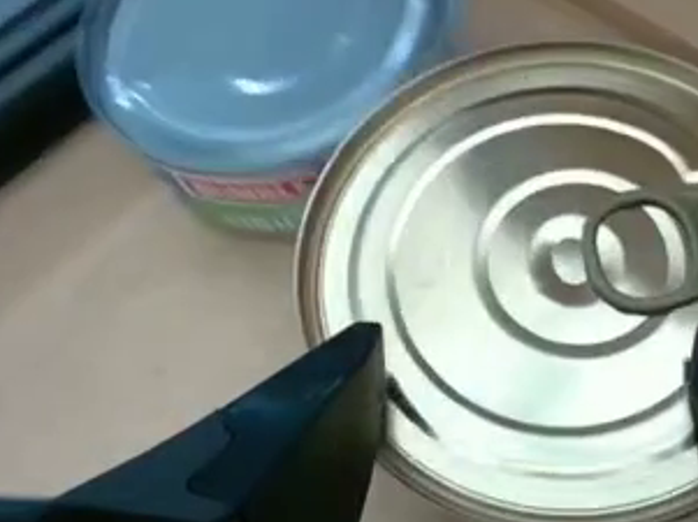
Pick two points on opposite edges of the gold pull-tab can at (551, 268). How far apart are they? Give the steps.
Actual size ≈ 6.5 cm
Opposite edges: (378, 114), (683, 385)
Size in pixels = sqrt((683 - 378)^2 + (385 - 114)^2) = 408 px
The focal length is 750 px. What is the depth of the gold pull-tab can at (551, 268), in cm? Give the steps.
Distance = focal length * actual size / size in pixels = 750 * 6.5 / 408 = 11.9 cm
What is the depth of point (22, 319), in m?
0.17
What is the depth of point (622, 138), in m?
0.12
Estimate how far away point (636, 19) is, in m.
0.19
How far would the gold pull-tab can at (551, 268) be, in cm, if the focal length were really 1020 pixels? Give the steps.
Distance = focal length * actual size / size in pixels = 1020 * 6.5 / 408 = 16.2 cm
